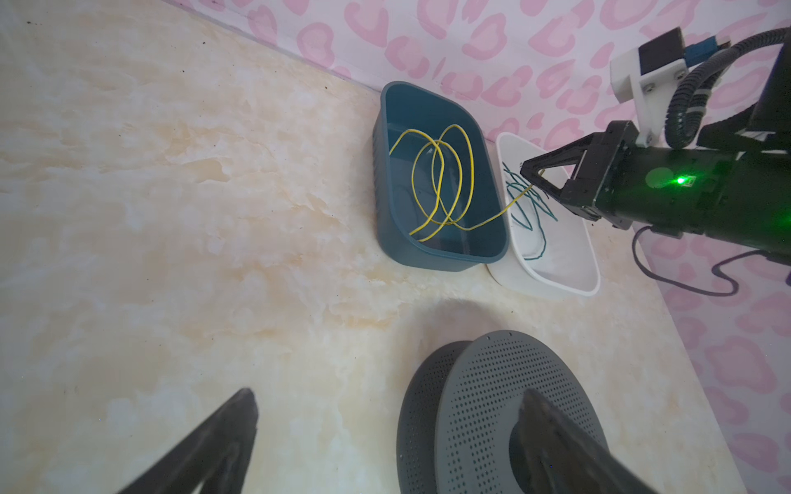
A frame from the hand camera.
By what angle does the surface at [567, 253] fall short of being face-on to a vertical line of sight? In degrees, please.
84

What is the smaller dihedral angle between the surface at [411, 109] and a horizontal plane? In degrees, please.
82

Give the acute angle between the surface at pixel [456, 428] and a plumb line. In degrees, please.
89

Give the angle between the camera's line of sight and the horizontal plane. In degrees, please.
53

